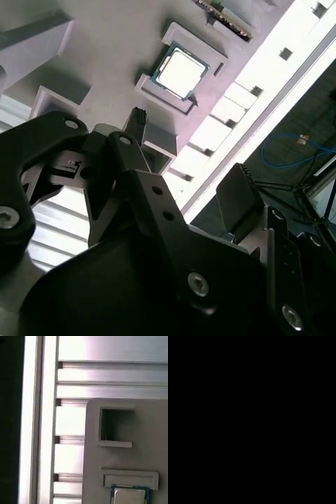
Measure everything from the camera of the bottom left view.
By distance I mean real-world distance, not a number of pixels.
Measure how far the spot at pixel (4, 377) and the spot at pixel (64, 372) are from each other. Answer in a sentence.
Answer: The estimated distance from the spot at pixel (64, 372) to the spot at pixel (4, 377) is 38.5in.
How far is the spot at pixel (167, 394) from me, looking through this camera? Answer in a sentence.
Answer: The photo places the spot at pixel (167, 394) at a depth of 10.9in.
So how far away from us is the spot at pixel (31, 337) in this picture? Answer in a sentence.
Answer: From the look of it, the spot at pixel (31, 337) is 11.8in from the camera.
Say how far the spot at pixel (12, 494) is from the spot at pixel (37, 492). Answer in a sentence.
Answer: Measured in 3D, the distance from the spot at pixel (12, 494) to the spot at pixel (37, 492) is 37.1in.
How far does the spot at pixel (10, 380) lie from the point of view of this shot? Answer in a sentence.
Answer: The camera depth at the spot at pixel (10, 380) is 47.4in.
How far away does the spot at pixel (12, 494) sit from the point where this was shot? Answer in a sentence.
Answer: The camera is separated from the spot at pixel (12, 494) by 46.3in.
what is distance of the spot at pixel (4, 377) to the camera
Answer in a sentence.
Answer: The camera depth at the spot at pixel (4, 377) is 47.6in.
